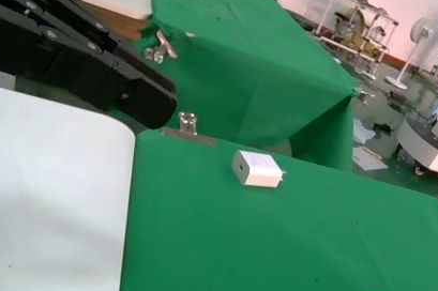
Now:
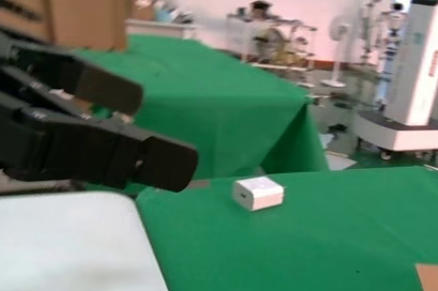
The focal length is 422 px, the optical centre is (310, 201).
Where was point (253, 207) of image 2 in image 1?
[245, 181]
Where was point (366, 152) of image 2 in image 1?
[402, 161]
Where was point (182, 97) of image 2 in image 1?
[231, 50]
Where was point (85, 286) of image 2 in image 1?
[48, 203]
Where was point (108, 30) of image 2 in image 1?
out of view
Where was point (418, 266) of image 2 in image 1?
out of view
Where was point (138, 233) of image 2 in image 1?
[124, 169]
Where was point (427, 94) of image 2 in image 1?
out of view
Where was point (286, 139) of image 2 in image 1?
[320, 123]
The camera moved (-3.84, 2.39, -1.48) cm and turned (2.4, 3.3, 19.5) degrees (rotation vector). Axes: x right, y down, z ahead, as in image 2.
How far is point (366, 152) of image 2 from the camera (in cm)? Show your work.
In image 1: (402, 161)
Lens distortion: small
Corrected for the turn = (402, 161) rotated by (-2.4, -3.3, -19.5) degrees = (362, 155)
Shift in x = 362 − 366 = -4 px, too small to triangulate
Estimated depth ≈ 333.7 cm
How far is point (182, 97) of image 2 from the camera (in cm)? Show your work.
In image 1: (231, 50)
Lens distortion: small
Corrected for the turn = (231, 50) rotated by (-2.4, -3.3, -19.5) degrees = (164, 106)
Shift in x = 164 − 182 = -18 px
Pixels from centre = 164 − 310 = -146 px
Depth = (focal length × move right − pixels from centre × move ahead) / shift = (422 × (-3.84) − (-146) × (-1.48)) / (-18) = (-1620.48 − 216.08) / (-18) = -1836.56 / (-18) = 102.0 cm
